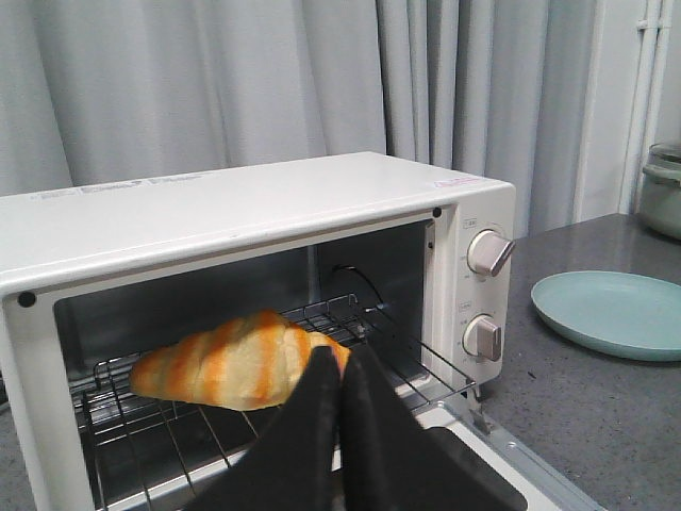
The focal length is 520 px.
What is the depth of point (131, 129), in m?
0.579
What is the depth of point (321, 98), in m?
0.696
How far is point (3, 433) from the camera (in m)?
0.471
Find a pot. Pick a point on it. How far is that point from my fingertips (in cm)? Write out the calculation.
Where the fingertips would meet: pixel (339, 383), depth: about 11.6 cm
Pot: pixel (662, 192), depth: about 82.4 cm
Forward = object depth - fingertip depth = 82.4 - 11.6 = 70.8 cm
Right of the fingertips: about 50.0 cm
Down from the fingertips: about -9.9 cm
Straight-line distance = sqrt(forward^2 + right^2 + down^2) = sqrt(70.8^2 + 50.0^2 + (-9.9)^2) = 87.2 cm
